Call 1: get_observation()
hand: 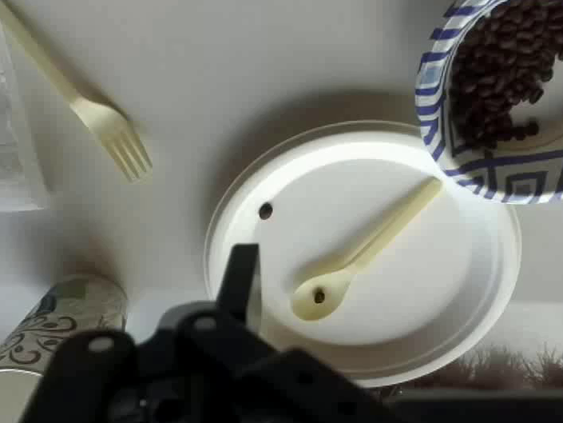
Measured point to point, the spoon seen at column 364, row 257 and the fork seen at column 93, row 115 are 21 cm apart.
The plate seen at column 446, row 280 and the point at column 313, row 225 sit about 11 cm from each other.
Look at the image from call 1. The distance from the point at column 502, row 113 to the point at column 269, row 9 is 16 cm.
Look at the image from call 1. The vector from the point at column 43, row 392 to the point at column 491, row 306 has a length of 39 cm.
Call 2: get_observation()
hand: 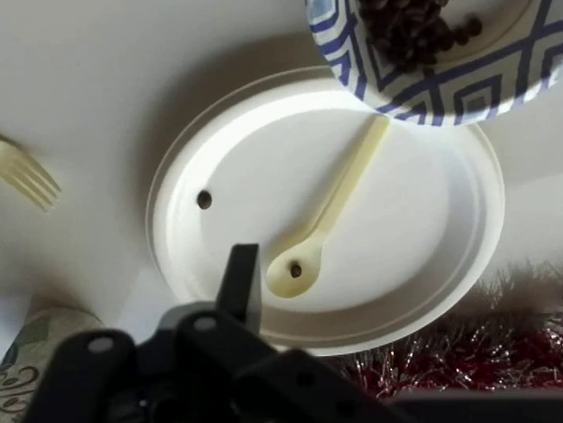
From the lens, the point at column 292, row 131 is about 34 cm away.
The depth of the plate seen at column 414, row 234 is 39 cm.
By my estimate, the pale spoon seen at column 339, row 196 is 37 cm from the camera.
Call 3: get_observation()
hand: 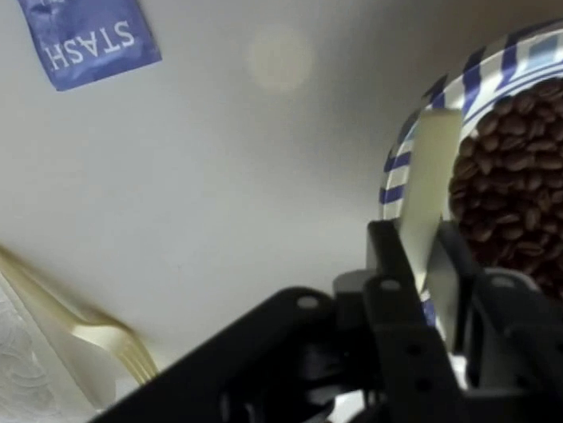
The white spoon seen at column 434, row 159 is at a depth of 15 cm.
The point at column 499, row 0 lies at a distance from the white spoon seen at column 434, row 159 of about 10 cm.
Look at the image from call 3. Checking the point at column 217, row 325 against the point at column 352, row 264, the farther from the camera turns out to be the point at column 217, row 325.
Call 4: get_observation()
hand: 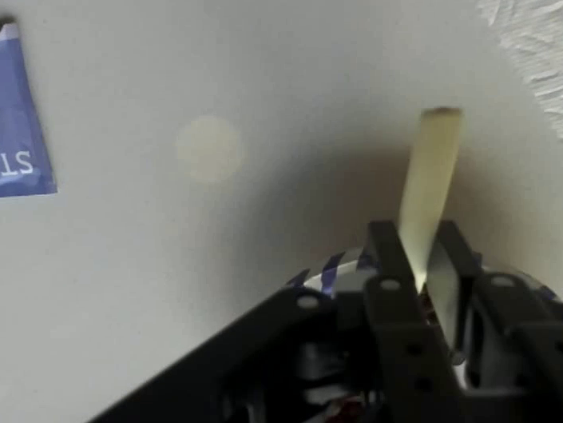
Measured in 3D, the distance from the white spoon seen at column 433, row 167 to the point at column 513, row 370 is 6 cm.
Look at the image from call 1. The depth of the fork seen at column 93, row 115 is 38 cm.
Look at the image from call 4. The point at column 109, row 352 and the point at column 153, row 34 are 16 cm apart.
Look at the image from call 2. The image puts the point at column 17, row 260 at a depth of 40 cm.
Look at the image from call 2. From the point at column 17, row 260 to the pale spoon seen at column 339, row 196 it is 22 cm.
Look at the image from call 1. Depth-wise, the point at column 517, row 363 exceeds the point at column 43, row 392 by 38 cm.
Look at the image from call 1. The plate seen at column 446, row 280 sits 44 cm from the camera.
